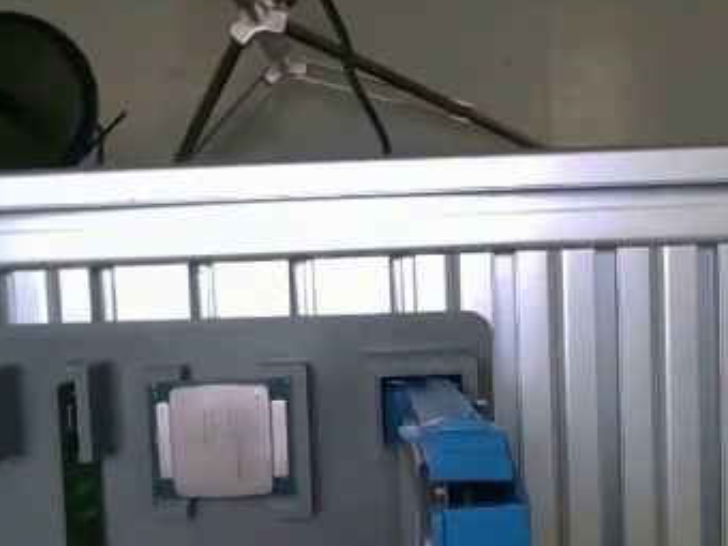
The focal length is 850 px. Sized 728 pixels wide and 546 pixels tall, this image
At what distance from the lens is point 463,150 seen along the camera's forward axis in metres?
1.112

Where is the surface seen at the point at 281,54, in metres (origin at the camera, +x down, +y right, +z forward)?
(-0.235, -0.089, 0.940)

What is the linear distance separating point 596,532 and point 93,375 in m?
0.202

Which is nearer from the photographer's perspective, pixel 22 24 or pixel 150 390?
pixel 150 390

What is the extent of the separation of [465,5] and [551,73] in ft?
0.472

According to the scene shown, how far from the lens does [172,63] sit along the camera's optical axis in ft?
3.761

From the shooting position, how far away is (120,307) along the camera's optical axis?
1.098 ft

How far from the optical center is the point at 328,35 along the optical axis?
113.0 cm

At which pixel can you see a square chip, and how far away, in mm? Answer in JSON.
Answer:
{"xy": [223, 440], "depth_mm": 311}

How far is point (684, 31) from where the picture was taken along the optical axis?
112.5cm

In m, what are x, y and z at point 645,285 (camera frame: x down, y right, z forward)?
(0.005, 0.111, 0.330)

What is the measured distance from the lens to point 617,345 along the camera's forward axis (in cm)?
32.9

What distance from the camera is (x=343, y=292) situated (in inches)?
13.11

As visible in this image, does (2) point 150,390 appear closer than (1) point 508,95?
Yes

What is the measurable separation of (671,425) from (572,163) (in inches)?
4.31

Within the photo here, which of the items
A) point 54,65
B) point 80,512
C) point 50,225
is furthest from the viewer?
point 54,65

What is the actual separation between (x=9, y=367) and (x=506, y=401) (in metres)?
0.191

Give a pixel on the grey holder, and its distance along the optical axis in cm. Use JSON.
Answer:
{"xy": [352, 352], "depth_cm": 32.4}

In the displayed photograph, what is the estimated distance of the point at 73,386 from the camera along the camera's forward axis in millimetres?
309
